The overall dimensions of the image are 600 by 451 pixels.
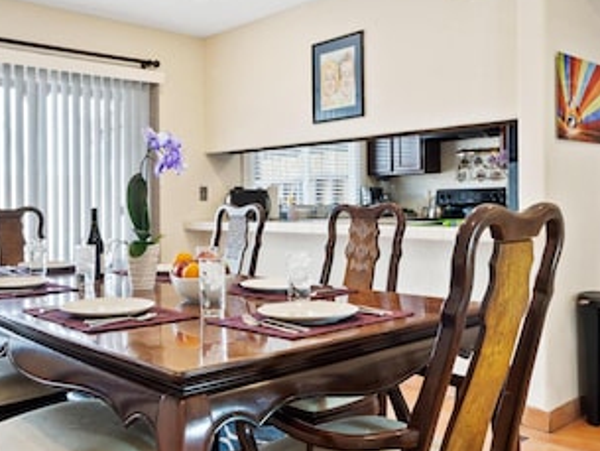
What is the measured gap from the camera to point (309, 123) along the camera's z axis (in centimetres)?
464

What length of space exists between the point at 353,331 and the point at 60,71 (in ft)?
11.9

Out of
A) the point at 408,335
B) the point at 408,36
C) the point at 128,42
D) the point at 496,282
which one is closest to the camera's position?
the point at 496,282

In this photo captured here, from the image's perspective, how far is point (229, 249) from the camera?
131 inches

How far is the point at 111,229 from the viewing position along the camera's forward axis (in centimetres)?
483

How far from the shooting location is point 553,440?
126 inches

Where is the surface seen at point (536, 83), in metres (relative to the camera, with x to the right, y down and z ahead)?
(1.09, -0.66, 3.30)

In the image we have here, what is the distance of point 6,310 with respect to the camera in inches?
71.0

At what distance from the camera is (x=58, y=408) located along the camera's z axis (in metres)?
1.77

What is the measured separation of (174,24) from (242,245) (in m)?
2.47

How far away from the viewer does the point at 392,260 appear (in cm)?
271

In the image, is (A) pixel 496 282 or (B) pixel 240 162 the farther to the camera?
(B) pixel 240 162

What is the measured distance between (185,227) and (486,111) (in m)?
2.51

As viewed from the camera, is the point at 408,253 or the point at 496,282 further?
the point at 408,253

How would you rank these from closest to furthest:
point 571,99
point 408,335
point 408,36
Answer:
point 408,335
point 571,99
point 408,36

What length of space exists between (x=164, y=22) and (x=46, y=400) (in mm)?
3517

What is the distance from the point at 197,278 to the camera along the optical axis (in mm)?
1923

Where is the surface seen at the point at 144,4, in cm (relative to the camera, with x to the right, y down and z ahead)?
(-107, -150, 451)

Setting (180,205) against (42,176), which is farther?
(180,205)

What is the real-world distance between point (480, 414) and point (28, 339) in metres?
1.06

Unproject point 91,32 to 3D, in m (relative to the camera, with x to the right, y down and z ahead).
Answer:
(-1.50, -1.37, 4.68)

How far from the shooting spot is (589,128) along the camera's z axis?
360 centimetres

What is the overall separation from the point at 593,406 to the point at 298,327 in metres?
2.49
